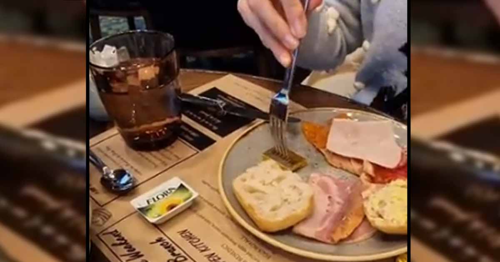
Input: How wide must the gripper open to fit around the drinking glass? Measure in centimetres. Leave out the unit.
Output: 7.4
Input: How wide should I open the fingers to get around the buttered bread slice at <273, 196>? Measure in centimetres. Leave out the unit.
Output: 7.0
Input: Compute the real length of the drinking glass. Measure in centimetres. Leave out the unit.
Output: 11.1
Input: Need to know how long the pat of butter at <165, 201> is before moving on. Measure in centimetres. Leave out the unit.
Output: 5.2
Input: Find the distance between the buttered bread slice at <273, 196> and the camera. Measure in centimetres. Leave out the unit.
Output: 85.0
